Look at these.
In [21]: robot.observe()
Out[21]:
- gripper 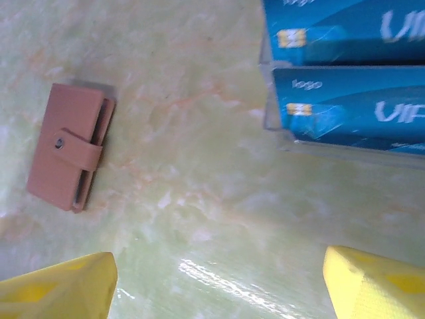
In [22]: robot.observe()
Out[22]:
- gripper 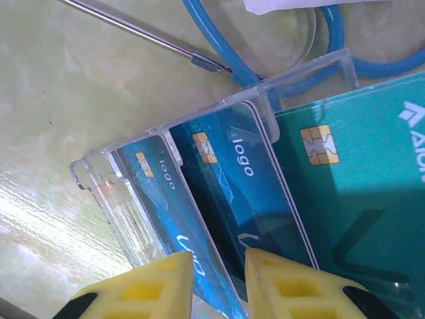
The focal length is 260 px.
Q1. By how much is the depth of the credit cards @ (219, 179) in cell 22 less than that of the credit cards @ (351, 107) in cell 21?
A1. 2.8cm

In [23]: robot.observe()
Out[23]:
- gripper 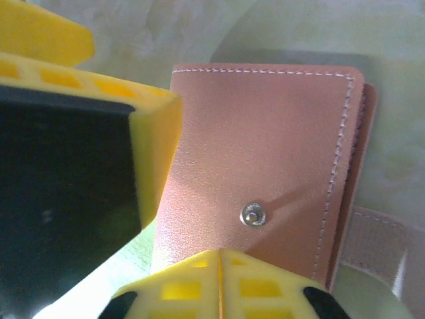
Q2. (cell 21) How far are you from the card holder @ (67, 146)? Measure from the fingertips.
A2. About 18.7cm

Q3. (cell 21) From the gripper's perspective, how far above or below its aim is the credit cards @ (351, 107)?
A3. Up: 4.6cm

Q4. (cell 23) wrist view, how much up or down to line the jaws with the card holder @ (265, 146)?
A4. Up: 3.9cm

